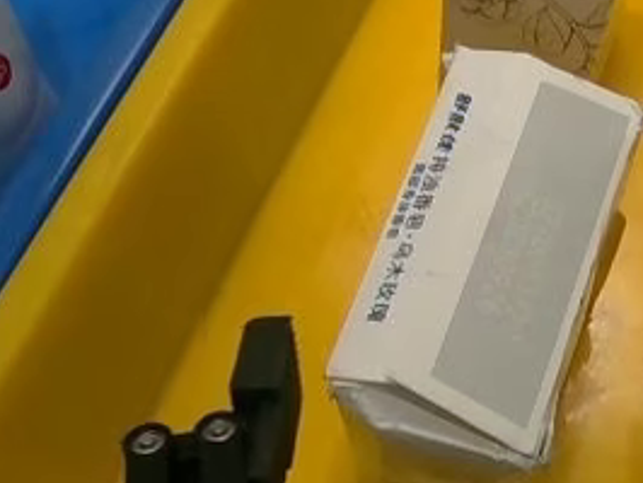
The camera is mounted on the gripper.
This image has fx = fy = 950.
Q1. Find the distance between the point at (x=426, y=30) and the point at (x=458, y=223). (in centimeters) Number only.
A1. 15.7

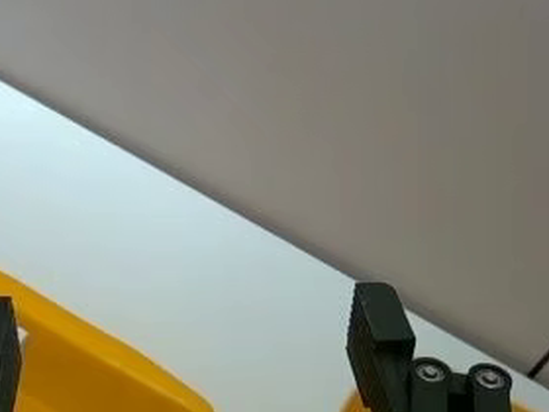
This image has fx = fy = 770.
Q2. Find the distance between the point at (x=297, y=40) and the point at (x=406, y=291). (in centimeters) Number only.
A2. 17.9

